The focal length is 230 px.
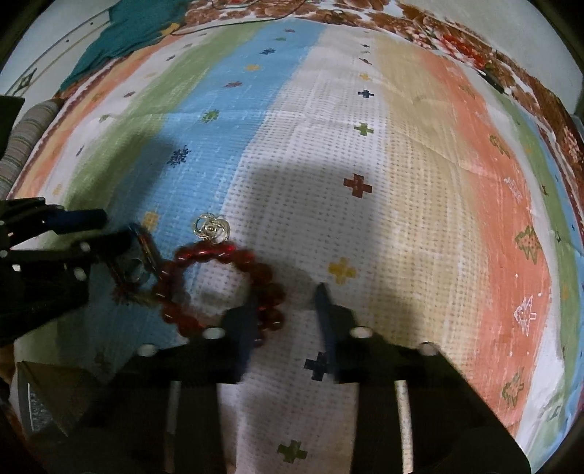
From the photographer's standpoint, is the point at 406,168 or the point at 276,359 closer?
the point at 276,359

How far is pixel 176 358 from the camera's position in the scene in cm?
6.4

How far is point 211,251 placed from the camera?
12.9 centimetres

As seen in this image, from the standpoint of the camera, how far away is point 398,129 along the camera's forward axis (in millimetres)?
166

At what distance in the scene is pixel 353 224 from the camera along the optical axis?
0.438 ft

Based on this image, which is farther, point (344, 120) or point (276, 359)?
point (344, 120)

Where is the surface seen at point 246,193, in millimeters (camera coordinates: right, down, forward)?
(-29, -30, 144)

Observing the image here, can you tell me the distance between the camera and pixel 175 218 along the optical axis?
0.140 meters

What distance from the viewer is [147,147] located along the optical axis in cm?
17.0

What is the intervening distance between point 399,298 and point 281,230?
80 millimetres

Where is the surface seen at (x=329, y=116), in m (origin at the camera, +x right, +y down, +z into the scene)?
(0.033, -0.104, 0.171)

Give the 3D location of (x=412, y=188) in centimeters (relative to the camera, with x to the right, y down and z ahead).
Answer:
(8.7, -3.6, 14.3)

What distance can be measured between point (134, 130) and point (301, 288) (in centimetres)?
23.9

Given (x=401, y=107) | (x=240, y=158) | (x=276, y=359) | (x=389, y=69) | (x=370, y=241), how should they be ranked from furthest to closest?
(x=389, y=69) → (x=401, y=107) → (x=240, y=158) → (x=370, y=241) → (x=276, y=359)

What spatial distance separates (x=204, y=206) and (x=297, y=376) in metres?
0.118

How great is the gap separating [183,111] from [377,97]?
0.663 feet

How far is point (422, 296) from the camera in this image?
11.5cm

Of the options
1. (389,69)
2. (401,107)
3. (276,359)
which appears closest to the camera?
(276,359)

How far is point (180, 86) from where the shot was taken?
211 millimetres

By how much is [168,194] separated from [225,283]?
0.084 meters

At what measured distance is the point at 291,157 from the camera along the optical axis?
6.04 inches

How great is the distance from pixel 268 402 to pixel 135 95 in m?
0.383

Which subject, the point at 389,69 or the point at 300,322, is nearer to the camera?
the point at 300,322
